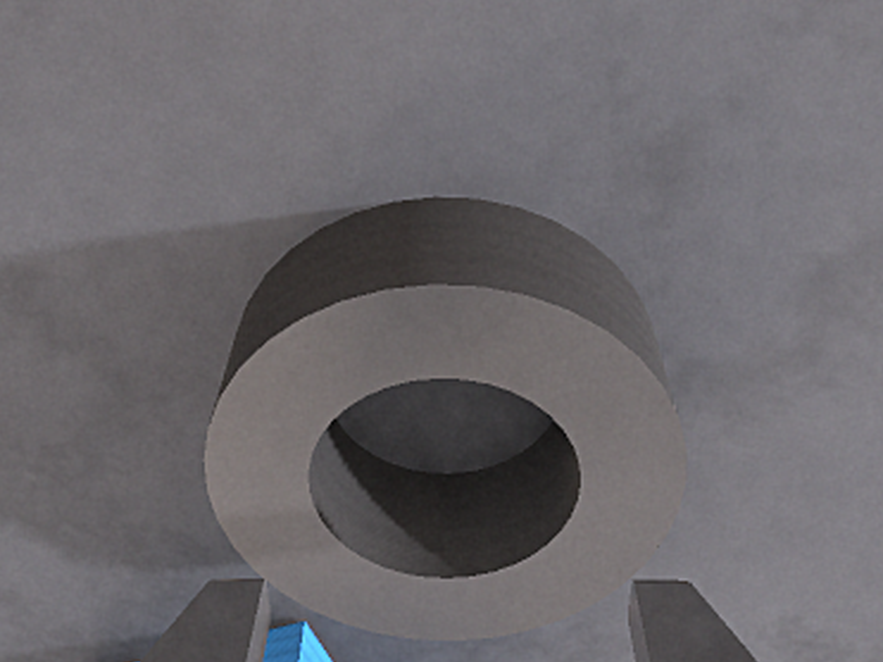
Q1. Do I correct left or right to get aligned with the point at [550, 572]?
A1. Right.

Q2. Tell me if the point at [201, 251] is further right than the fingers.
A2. No.

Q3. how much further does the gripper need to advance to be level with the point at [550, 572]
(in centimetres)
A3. Approx. 1.6cm.

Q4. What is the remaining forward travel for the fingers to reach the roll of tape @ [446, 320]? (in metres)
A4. Approx. 0.014m.

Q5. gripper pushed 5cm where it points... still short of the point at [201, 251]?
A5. No.

